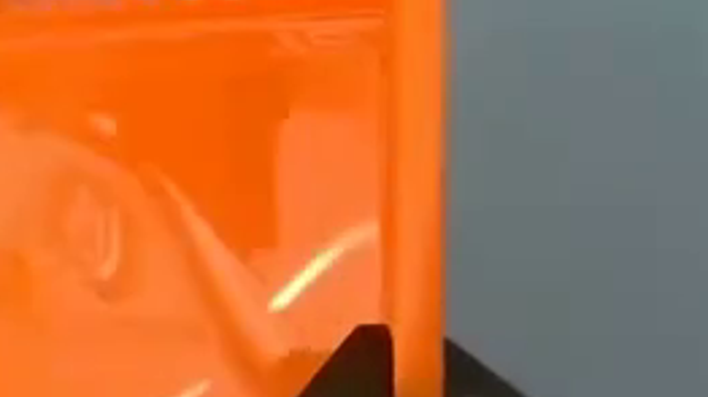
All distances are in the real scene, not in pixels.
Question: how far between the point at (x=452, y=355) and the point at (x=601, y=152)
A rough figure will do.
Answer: It comes to 12 cm.

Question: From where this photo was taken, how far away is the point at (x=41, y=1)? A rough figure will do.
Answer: That's 18 cm.

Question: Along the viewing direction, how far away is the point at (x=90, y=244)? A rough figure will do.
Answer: 19 cm from the camera.

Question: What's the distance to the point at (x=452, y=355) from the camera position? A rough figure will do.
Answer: Approximately 10 cm.

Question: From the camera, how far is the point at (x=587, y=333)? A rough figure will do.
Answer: I'd say 19 cm.

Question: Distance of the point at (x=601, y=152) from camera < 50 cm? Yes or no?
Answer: yes

